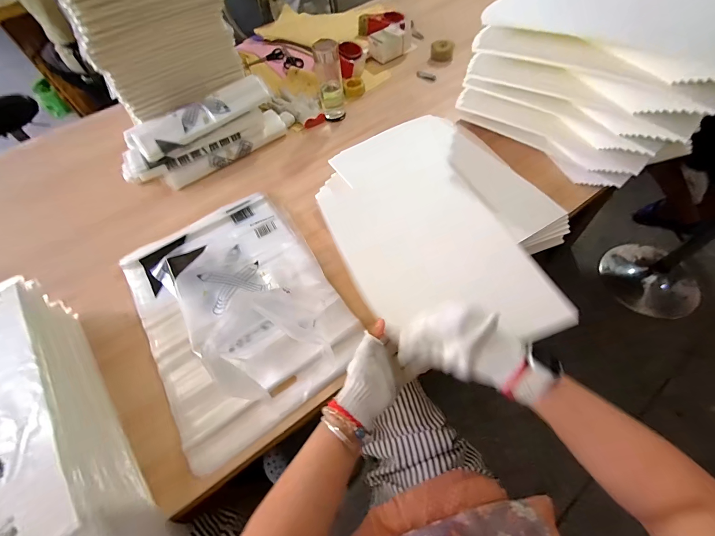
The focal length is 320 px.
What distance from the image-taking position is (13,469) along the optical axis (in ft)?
1.277

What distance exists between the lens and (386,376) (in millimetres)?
434

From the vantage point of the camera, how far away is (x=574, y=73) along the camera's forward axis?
0.618 m

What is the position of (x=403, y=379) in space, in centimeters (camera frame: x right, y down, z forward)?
(6.4, 15.3, 44.3)

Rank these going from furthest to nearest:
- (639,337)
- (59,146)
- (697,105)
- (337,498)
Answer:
(639,337) > (59,146) > (697,105) > (337,498)

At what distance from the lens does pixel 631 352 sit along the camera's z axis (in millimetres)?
1538

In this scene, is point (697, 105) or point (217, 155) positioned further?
point (217, 155)

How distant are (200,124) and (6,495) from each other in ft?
2.484

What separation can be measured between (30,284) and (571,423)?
0.842 metres

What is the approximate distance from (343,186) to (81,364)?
1.931 ft

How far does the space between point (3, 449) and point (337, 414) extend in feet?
1.362

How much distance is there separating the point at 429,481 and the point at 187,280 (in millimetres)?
569

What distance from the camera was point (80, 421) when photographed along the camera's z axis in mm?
449

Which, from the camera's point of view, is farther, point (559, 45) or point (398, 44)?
point (398, 44)

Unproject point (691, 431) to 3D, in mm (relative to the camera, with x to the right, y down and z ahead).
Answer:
(1477, 721, 1426)

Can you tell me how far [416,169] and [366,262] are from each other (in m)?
0.259

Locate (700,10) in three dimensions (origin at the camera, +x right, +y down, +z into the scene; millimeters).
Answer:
(626, -470, 589)

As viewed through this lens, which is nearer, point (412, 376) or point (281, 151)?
point (412, 376)

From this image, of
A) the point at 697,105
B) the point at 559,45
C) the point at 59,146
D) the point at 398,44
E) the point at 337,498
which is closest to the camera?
the point at 337,498

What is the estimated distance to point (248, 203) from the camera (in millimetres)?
782

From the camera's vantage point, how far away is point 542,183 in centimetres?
79.6

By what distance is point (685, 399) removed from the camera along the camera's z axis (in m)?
1.419

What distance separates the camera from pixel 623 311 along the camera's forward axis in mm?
1508
